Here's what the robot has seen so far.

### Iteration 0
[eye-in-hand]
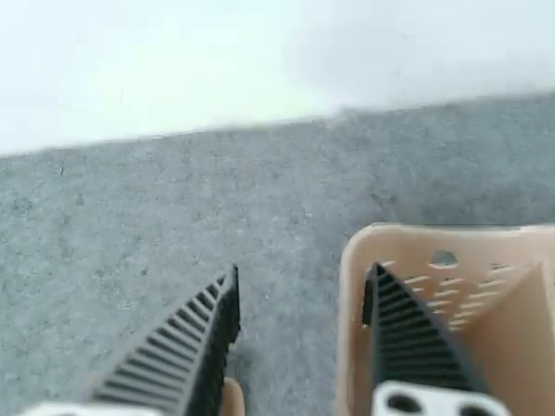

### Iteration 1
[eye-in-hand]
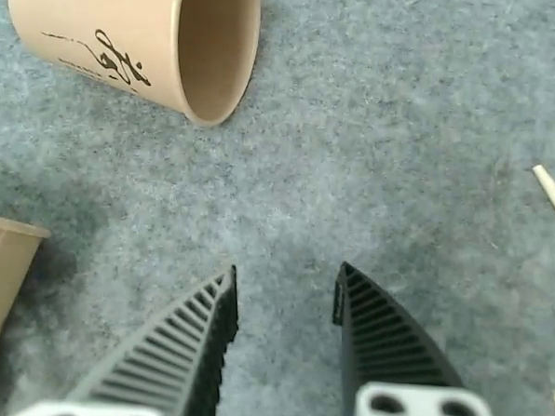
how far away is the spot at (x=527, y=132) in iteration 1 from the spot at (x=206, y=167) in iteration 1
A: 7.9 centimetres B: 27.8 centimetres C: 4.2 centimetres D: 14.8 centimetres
D
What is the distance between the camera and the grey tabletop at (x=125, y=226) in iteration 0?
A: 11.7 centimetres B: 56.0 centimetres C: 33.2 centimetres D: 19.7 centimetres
C
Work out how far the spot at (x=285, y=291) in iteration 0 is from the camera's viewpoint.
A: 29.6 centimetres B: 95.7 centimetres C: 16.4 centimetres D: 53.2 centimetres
A
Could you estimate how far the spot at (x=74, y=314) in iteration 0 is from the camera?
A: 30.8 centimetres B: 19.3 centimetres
A
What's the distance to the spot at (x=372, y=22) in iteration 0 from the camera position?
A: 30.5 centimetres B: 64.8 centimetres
A
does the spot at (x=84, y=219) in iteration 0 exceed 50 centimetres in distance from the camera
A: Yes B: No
B
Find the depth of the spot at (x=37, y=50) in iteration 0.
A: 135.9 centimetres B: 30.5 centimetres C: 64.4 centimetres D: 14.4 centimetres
B
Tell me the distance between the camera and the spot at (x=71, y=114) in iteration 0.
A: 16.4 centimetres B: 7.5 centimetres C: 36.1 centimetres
C
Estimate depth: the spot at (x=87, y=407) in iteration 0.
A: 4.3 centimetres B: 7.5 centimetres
B
